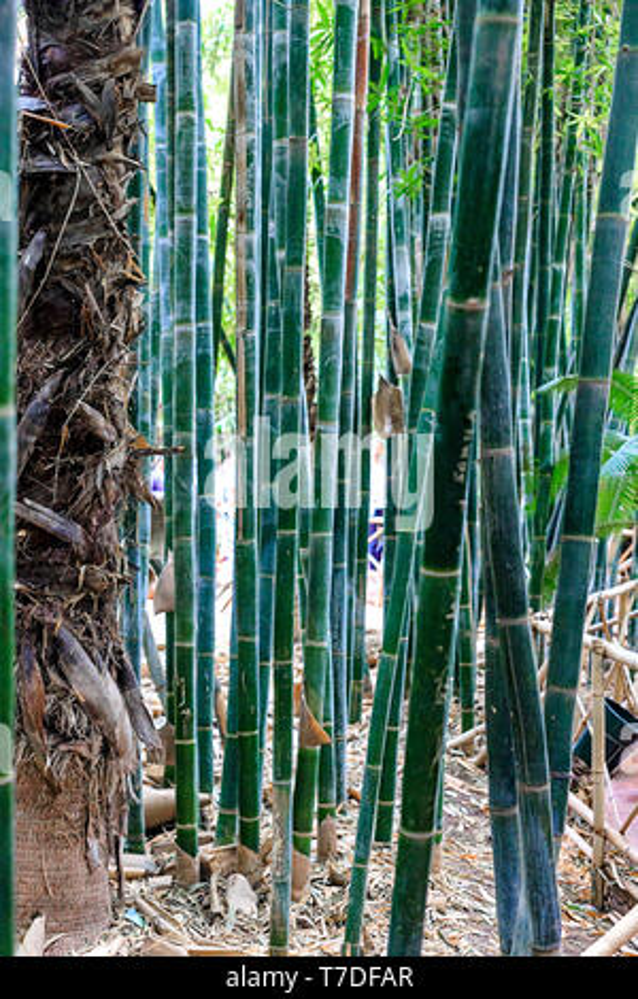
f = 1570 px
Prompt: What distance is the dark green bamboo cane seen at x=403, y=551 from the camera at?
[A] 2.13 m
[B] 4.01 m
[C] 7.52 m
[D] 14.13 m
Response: B

